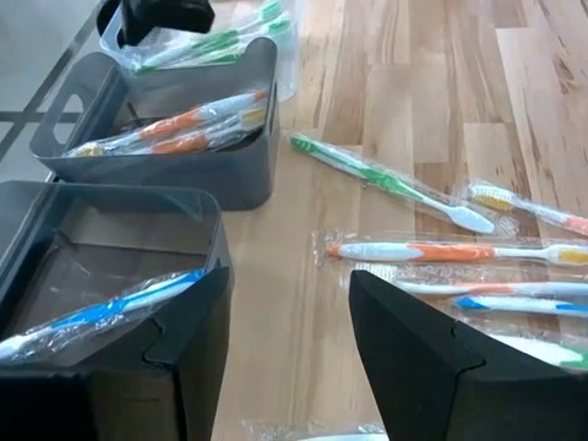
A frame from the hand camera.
fingertips to the blue toothbrush at pixel [99, 315] along approach axis: 6 in
gripper aim correction toward the blue toothbrush at pixel [99, 315]: 5 in to the left; 4 in down
